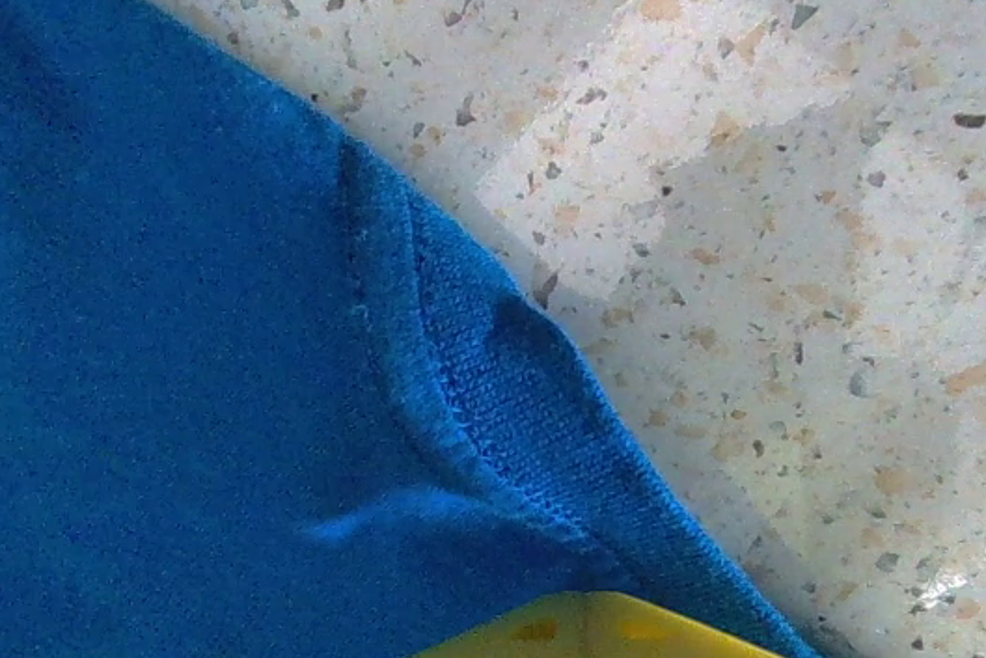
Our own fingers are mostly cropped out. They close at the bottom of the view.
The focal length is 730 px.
end effector centering move for the cloth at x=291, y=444 (centimeters) = left: 4.5; up: 1.2
forward distance from the jaw tips along the approach axis to the cloth (centimeters) = 2.5
